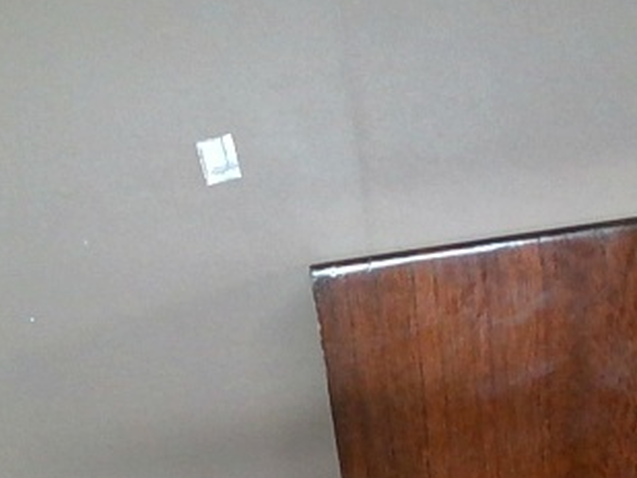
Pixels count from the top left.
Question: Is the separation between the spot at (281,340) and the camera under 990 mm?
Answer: yes

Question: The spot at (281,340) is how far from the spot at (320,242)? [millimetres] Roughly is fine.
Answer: roughly 72 mm

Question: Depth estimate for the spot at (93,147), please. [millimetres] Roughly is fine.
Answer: roughly 548 mm

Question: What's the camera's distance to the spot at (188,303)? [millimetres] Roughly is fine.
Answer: roughly 544 mm

